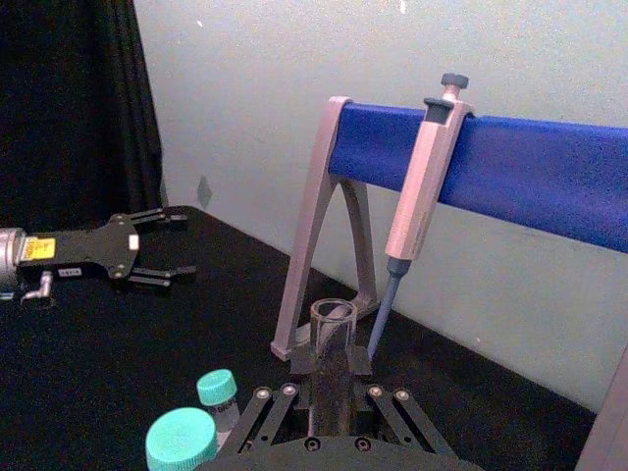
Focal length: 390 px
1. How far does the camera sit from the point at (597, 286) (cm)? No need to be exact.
Approximately 34 centimetres.
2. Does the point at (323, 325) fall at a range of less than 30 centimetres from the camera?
Yes
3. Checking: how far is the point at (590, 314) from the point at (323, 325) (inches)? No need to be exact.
Best guess: 13 inches.
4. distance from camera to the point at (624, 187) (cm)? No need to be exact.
It's about 21 centimetres away.
